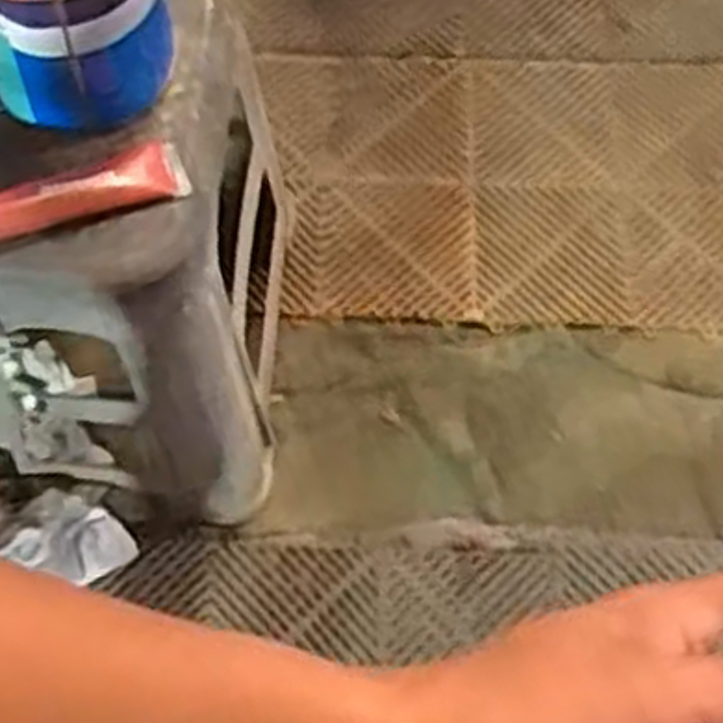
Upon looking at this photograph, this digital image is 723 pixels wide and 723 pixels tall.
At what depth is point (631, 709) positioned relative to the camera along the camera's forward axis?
365mm

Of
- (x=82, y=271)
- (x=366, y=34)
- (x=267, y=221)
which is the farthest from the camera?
(x=366, y=34)

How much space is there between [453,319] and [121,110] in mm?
671

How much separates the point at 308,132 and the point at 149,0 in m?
0.771

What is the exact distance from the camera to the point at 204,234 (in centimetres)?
103.1

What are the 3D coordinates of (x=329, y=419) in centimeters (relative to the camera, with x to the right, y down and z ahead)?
(-4.1, 6.9, 160.2)

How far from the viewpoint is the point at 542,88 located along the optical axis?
1.772 m

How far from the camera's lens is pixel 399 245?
1.675 m

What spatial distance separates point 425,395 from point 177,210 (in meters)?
0.635

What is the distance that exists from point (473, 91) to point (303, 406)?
507mm

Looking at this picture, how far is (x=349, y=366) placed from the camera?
161.8cm

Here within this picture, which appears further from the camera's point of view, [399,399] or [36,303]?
[399,399]

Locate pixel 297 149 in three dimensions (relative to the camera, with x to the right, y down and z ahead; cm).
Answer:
(-8.5, -28.3, 170.6)

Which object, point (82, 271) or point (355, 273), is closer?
point (82, 271)

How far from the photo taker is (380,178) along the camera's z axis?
170.4 centimetres

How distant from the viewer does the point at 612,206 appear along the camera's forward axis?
1.722 metres

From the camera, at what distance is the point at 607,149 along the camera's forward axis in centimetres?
174.6

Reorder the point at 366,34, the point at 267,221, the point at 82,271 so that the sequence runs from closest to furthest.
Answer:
the point at 82,271 → the point at 267,221 → the point at 366,34

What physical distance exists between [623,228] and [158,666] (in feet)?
4.608

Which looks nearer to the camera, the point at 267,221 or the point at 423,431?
the point at 267,221

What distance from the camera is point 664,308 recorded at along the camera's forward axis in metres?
1.659

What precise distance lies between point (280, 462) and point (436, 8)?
27.04 inches

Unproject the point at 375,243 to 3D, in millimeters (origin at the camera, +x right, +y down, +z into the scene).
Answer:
(18, -153, 1674)
